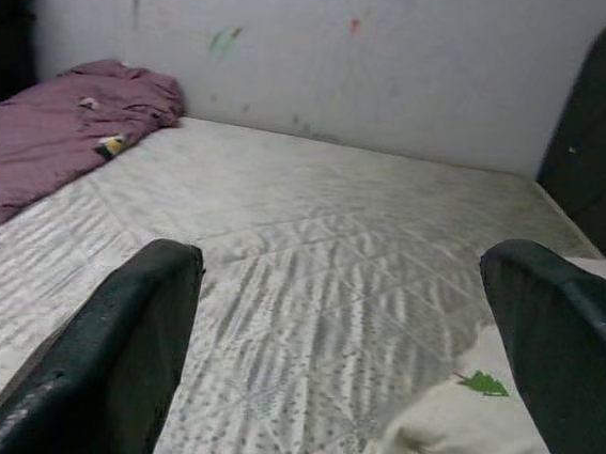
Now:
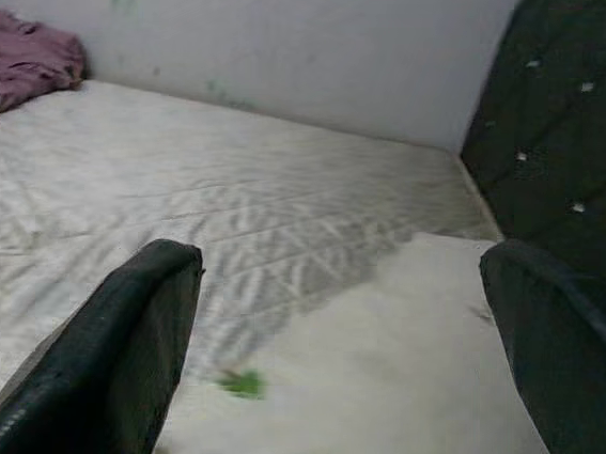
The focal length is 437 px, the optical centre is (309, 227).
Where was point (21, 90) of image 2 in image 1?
[138, 129]
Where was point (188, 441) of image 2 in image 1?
[451, 433]
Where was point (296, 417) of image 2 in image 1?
hidden
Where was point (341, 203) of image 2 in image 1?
[447, 228]
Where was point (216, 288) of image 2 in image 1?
[370, 307]
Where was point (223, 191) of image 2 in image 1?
[341, 219]
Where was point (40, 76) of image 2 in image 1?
[150, 116]
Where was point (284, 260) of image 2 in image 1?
[418, 281]
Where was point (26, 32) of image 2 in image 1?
[132, 77]
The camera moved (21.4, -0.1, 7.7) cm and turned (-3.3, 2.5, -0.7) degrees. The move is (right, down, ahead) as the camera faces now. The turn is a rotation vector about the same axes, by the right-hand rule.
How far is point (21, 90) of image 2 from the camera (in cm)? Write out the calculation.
Match in image 1: (138, 129)
Lens distortion: small
Without the rotation = (138, 129) rotated by (3.3, -2.5, 0.7) degrees = (114, 98)
Parallax in x = 114 - 21 = 93 px
Pixels from centre = 114 - 309 = -195 px
Depth = (focal length * move right - pixels from centre * move ahead) / parallax = (437 * 21.4 - (-195) * 7.7) / 93 = (9351.8 - (-1501.5)) / 93 = 10853.3 / 93 = 116.7 cm
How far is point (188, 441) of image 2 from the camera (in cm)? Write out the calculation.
Match in image 1: (451, 433)
Lens distortion: small
Without the rotation = (451, 433) rotated by (3.3, -2.5, 0.7) degrees = (425, 402)
Parallax in x = 425 - 188 = 237 px
Pixels from centre = 425 - 309 = 116 px
Depth = (focal length * move right - pixels from centre * move ahead) / parallax = (437 * 21.4 - 116 * 7.7) / 237 = (9351.8 - 893.2) / 237 = 8458.6 / 237 = 35.7 cm
